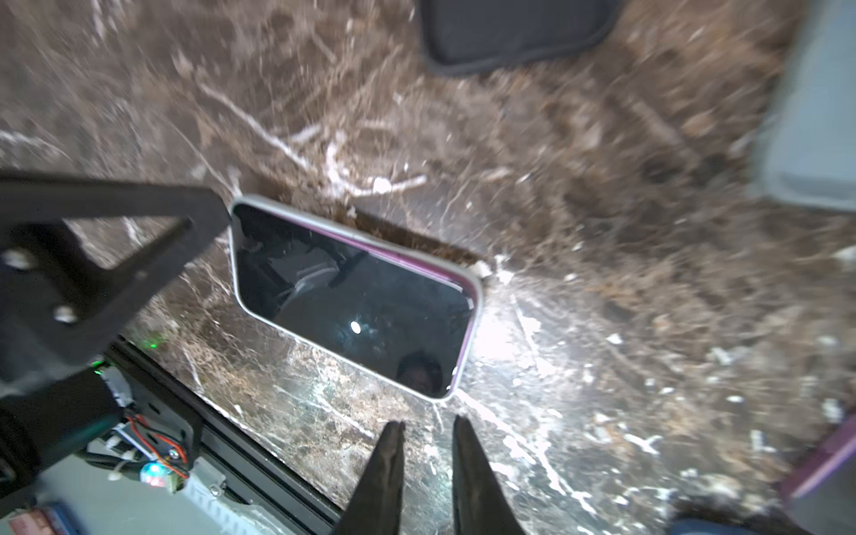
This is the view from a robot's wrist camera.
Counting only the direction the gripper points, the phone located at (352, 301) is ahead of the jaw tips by 7.6 cm.
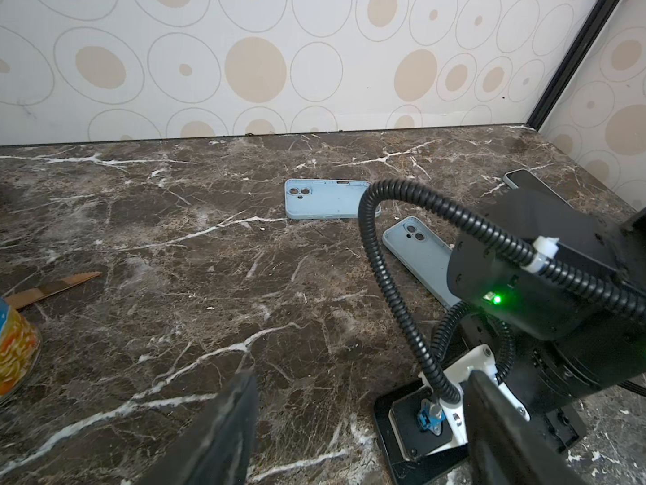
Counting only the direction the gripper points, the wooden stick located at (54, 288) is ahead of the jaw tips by 19.4 cm.
